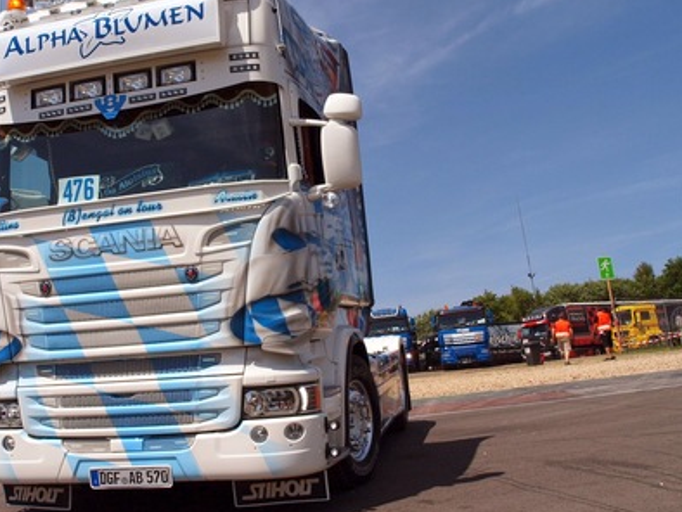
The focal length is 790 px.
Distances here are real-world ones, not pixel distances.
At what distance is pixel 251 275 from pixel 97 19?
2401 mm

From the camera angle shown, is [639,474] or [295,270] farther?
[639,474]

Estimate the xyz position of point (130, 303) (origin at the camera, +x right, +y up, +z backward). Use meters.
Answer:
(-1.42, -0.32, -5.22)

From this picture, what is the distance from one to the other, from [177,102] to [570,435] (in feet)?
18.9

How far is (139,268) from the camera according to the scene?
522cm

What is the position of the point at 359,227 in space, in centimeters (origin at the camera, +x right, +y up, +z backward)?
(17, 29, -791)

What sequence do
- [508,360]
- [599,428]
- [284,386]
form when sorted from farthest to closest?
[508,360]
[599,428]
[284,386]

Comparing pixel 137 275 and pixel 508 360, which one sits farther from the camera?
pixel 508 360

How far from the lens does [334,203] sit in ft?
19.8

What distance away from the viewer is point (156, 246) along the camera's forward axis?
523 cm

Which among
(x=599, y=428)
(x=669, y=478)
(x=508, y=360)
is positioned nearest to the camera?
(x=669, y=478)

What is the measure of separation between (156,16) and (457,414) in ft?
29.6

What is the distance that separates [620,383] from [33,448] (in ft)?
42.9

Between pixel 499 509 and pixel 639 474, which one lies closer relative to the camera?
pixel 499 509

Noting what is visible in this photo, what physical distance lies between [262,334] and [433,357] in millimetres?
32557

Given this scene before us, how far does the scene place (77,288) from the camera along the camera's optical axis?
5316 mm

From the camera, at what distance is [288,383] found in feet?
16.6

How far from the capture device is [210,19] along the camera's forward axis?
5.57 m

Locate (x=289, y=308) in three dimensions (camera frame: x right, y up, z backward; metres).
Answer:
(-0.34, -0.34, -5.15)

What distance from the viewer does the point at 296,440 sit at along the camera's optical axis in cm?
503

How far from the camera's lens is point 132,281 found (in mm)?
5231

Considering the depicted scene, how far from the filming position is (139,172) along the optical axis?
18.2 feet

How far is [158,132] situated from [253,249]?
1272 mm
